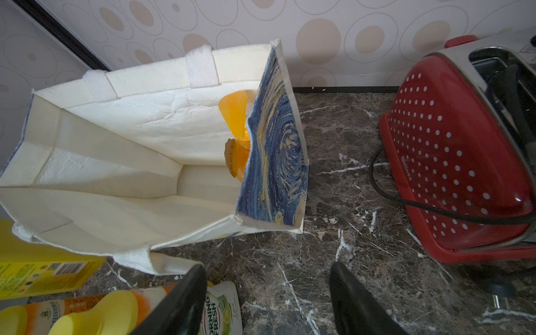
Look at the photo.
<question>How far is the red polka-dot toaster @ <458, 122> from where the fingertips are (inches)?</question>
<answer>My estimate: 10.4 inches.</answer>
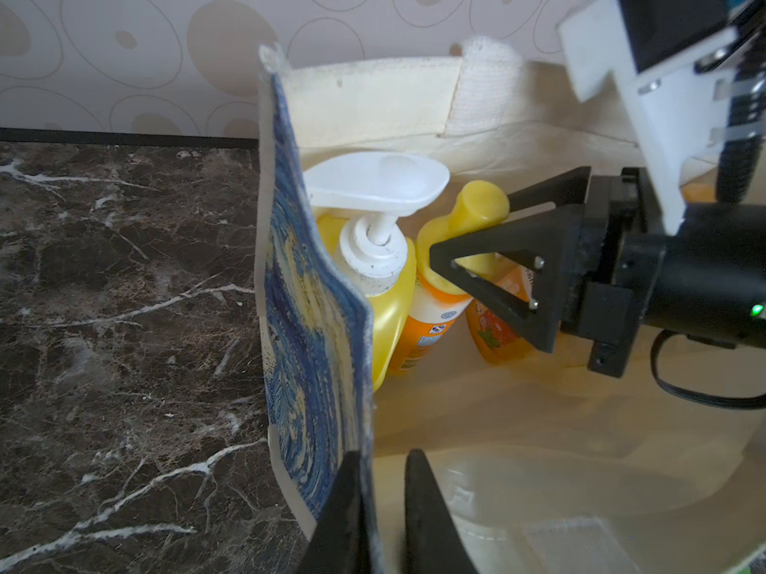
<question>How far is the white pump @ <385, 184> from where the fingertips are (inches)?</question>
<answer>My estimate: 3.4 inches.</answer>
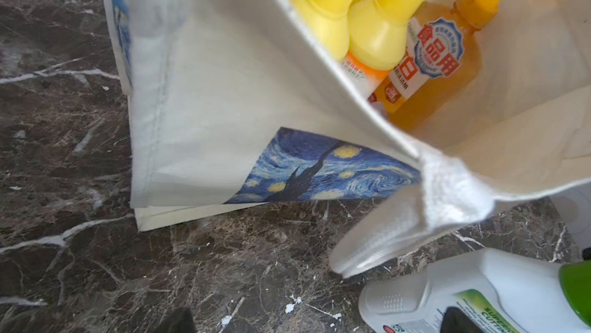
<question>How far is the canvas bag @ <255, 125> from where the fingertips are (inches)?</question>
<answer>My estimate: 3.1 inches.</answer>
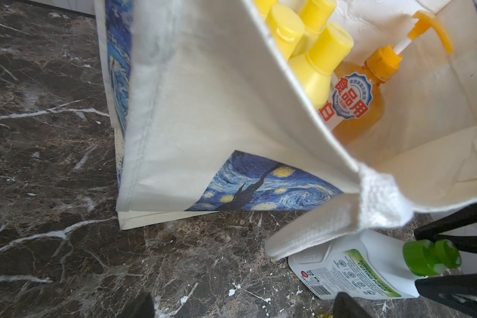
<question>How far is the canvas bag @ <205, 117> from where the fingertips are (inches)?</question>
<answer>My estimate: 3.1 inches.</answer>
